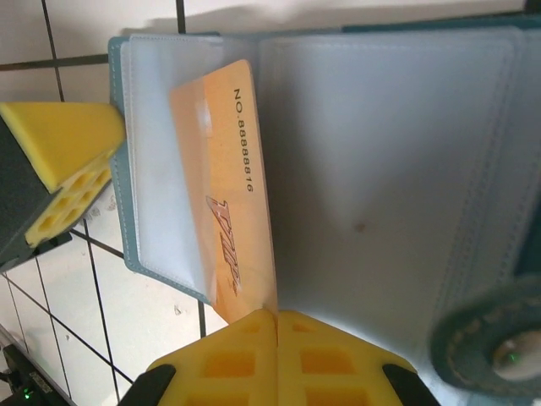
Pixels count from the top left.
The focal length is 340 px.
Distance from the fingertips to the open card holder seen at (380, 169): 52 millimetres.
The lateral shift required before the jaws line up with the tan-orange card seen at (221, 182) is 16 millimetres left.
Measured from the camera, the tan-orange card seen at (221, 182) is 96 millimetres away.
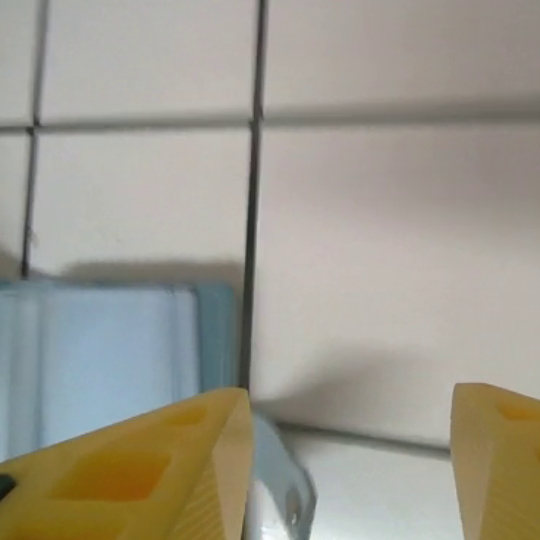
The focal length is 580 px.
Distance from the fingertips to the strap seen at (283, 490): 107 millimetres.
